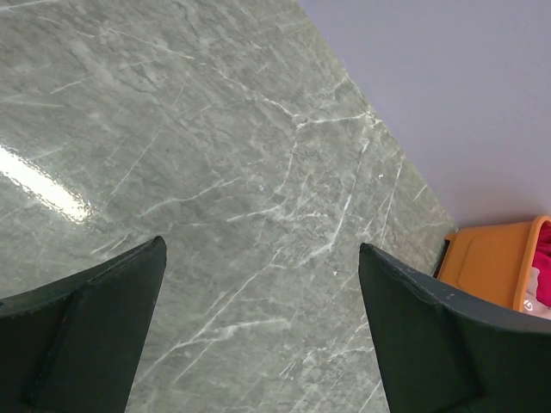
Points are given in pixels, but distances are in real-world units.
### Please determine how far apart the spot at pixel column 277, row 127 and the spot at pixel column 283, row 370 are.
Approximately 0.324m.

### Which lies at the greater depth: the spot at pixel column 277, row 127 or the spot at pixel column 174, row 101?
The spot at pixel column 277, row 127.

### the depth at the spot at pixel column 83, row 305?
Approximately 0.087m.

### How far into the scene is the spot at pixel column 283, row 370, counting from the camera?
Approximately 0.439m.

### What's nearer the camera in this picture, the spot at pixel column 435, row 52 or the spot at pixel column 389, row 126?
The spot at pixel column 435, row 52.

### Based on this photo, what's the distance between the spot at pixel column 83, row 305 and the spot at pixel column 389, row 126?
Approximately 0.614m.

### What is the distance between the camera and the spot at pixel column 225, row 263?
Approximately 0.401m.

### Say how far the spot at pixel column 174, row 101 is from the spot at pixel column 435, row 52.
Approximately 0.369m.

